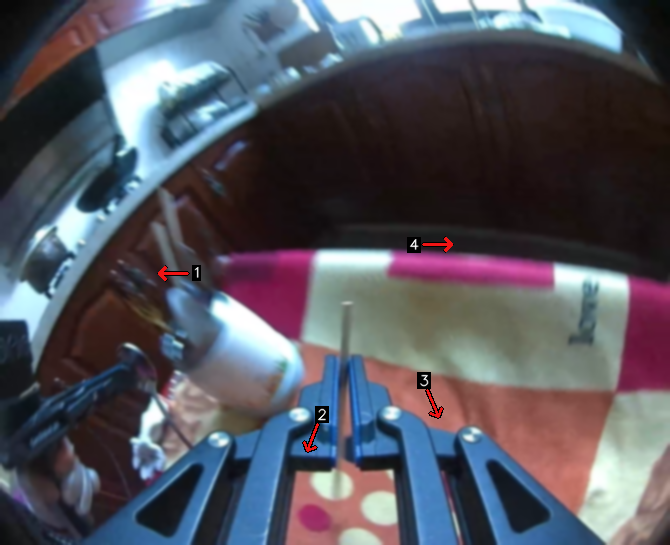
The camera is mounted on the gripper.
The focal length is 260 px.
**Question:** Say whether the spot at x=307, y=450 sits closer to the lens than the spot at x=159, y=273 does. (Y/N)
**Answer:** Y.

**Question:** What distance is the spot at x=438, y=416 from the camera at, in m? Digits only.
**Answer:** 0.19

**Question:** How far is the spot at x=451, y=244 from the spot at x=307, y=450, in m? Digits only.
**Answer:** 1.00

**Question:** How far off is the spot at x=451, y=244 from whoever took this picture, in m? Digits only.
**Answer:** 0.93

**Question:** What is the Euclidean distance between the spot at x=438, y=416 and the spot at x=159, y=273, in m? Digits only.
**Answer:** 0.82

